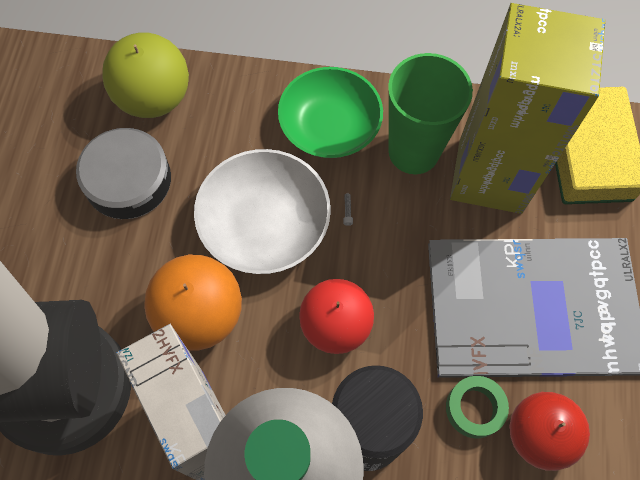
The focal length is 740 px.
- I'm wondering how far the sponge at x=602, y=154 is from the can at x=380, y=412. No need to be exact.
- roughly 35 cm
- Tell me how far it is between pixel x=555, y=457 and pixel x=510, y=77. No need to be exact.
- roughly 30 cm
- Can you tell how far the can at x=380, y=412 is from the camera? No need to be exact.
- roughly 53 cm
- does the camera sit more than 50 cm from the sponge at x=602, y=154
Answer yes or no.
- yes
- Please tell me the depth of the bowl at x=262, y=211 as seen from the camera. No need to be exact.
- roughly 71 cm
- Tell me how far into the scene pixel x=606, y=320 sits, measured from the camera. No need to be exact.
- roughly 67 cm
- camera to the book at x=534, y=307 distance pls
No need to be exact.
- roughly 67 cm
